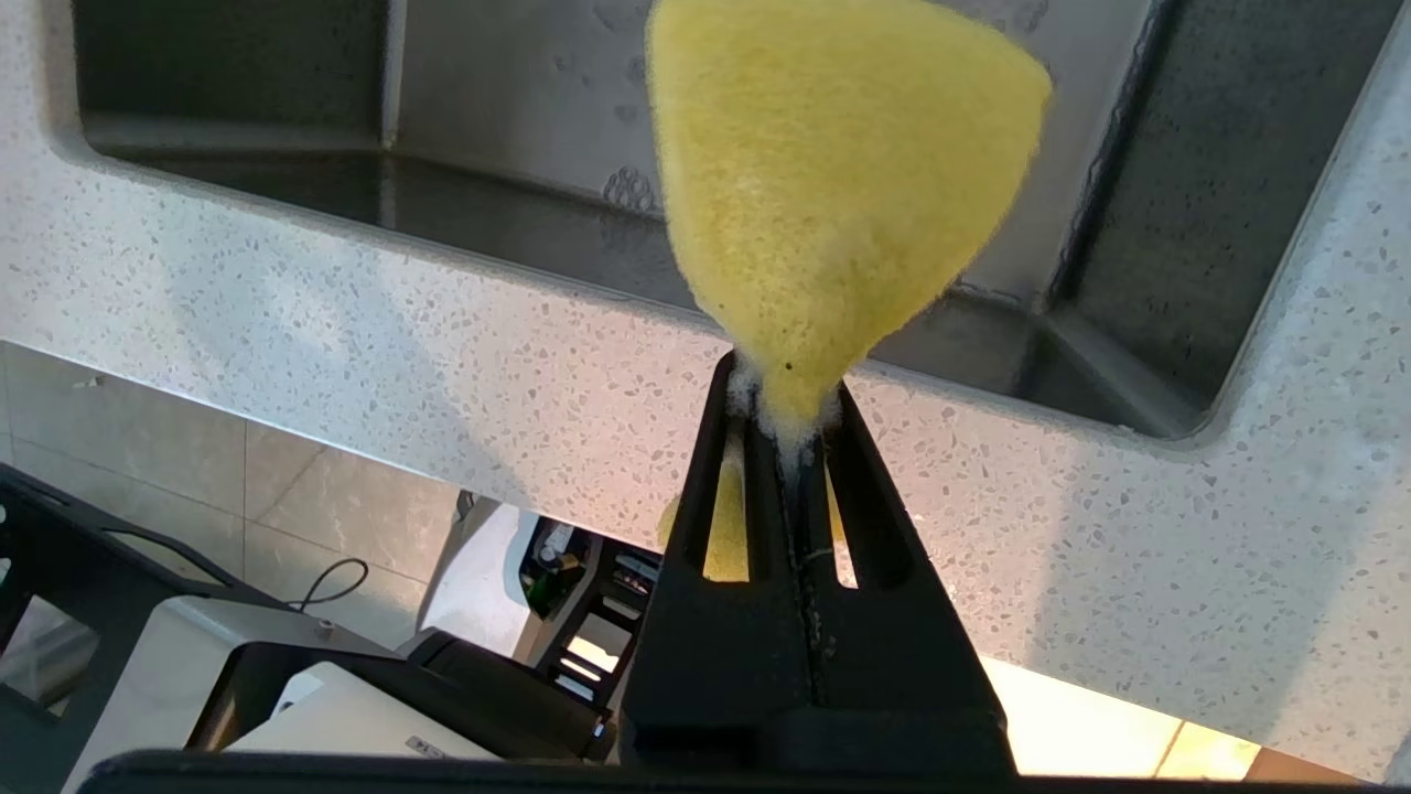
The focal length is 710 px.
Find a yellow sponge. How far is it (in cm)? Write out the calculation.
Position in the image: (850, 108)
Endpoints: (669, 222), (998, 222)
Apparent span = 998 - 669 = 329 px
True span ~ 4.6 cm
Depth = focal length * true span / apparent span = 710 * 4.6 / 329 = 9.9 cm
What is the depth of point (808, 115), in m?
0.095
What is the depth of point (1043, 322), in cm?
42.5
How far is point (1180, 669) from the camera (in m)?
0.273
